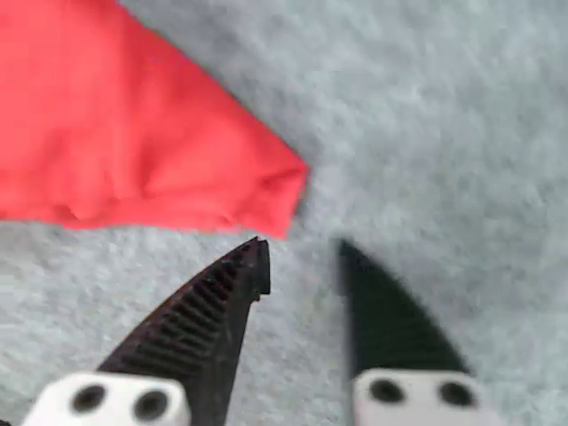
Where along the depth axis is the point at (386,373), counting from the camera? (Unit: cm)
8

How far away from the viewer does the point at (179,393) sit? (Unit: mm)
75

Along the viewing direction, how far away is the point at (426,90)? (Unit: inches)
5

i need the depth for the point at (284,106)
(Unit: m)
0.14

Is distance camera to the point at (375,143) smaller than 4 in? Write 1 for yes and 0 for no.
0

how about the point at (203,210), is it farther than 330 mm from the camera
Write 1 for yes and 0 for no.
0

